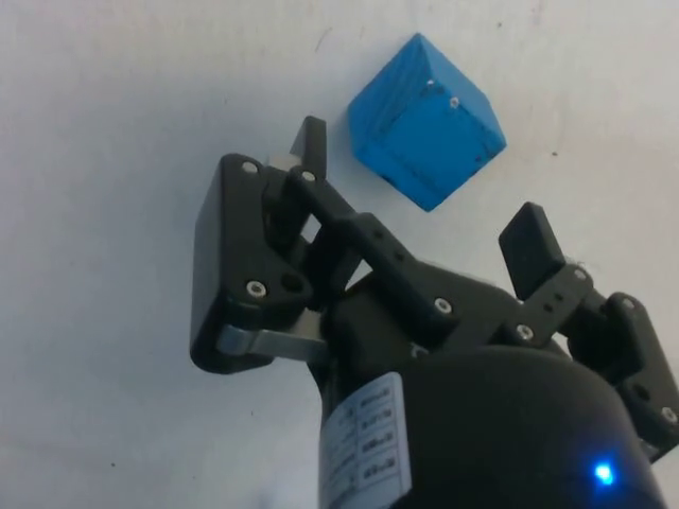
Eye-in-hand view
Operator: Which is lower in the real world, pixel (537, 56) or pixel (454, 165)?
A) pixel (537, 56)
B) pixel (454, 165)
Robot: A) pixel (537, 56)
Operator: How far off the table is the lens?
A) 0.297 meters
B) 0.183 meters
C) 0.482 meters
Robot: A) 0.297 meters
